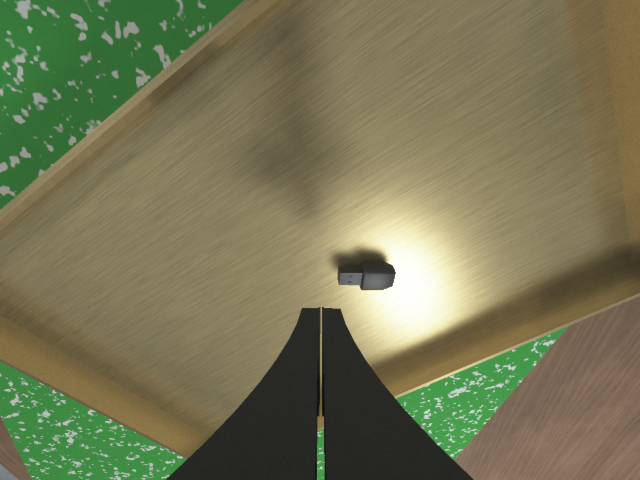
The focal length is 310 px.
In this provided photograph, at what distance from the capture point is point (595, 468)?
325 mm

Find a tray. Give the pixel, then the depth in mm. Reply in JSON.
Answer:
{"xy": [322, 182], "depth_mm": 142}

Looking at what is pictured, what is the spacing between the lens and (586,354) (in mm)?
226

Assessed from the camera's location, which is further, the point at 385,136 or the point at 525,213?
the point at 525,213

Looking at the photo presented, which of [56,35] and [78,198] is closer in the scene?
[56,35]

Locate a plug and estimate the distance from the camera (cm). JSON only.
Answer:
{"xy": [368, 275], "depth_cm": 15.7}

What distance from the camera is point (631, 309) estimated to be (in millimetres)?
204

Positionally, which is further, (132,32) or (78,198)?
(78,198)

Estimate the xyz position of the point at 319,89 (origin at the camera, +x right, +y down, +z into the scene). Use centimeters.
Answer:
(0.0, -6.0, 12.2)

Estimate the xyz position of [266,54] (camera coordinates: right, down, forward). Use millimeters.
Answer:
(-20, -70, 115)

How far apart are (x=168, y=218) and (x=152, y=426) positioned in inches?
6.19

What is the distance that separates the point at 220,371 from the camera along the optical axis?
0.670ft

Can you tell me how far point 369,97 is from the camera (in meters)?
0.125

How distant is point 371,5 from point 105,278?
0.175 meters

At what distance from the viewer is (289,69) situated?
0.118 m

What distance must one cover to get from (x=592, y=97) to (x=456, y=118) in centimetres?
5.8

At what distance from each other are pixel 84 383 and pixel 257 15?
0.221 metres

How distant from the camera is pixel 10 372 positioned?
197 millimetres

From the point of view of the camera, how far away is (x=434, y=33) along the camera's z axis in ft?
0.378
